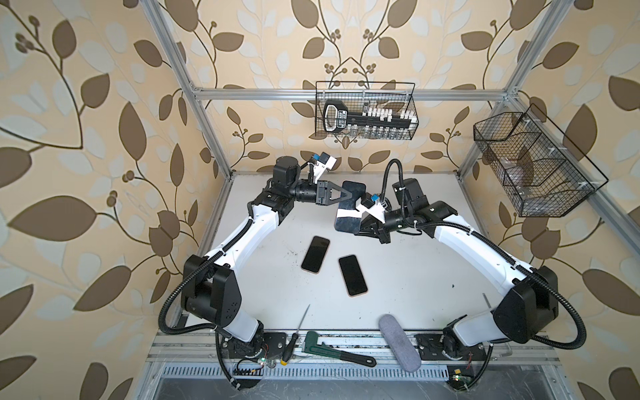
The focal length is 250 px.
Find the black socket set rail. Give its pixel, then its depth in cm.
(337, 118), 85.2 cm
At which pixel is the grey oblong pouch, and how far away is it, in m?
(388, 324), 0.765 m
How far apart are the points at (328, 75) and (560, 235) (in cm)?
90.3
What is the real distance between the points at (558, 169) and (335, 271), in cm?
75.2
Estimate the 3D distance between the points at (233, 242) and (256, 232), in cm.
5.4
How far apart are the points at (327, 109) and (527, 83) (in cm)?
71.9
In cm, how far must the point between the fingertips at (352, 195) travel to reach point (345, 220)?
7.2
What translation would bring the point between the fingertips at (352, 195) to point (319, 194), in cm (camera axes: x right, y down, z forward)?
-9.0, -0.4, -4.7
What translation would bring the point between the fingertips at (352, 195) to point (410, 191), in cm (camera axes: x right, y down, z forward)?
14.0, -0.9, -6.8
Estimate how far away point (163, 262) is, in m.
0.805
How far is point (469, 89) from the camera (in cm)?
92.7
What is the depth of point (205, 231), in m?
1.079
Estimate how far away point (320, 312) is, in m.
0.820
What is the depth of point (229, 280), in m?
0.434
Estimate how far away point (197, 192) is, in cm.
100.9
